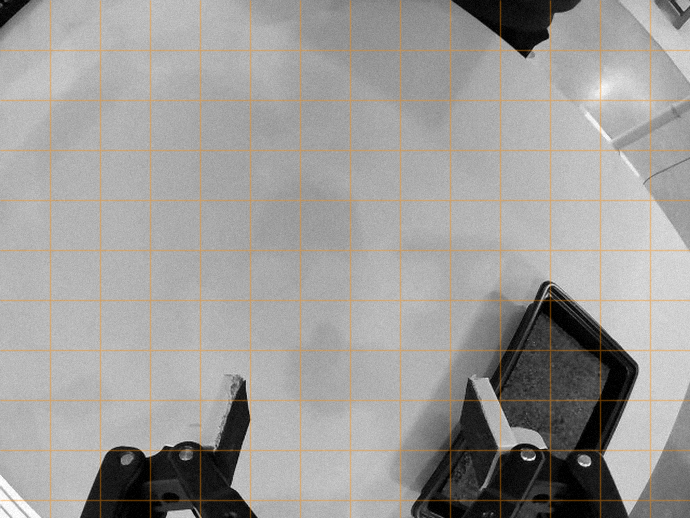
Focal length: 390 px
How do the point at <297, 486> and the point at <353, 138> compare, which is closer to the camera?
point at <297, 486>
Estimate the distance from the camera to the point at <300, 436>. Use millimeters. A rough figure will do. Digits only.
239
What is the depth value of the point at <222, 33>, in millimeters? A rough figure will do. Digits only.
273
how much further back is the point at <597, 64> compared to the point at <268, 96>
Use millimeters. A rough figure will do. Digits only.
1179
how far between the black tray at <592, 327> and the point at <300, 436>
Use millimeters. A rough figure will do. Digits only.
235
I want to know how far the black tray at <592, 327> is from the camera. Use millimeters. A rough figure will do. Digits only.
263
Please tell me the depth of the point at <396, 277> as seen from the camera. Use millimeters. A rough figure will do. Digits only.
266
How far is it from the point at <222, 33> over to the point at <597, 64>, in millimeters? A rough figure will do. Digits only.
1966
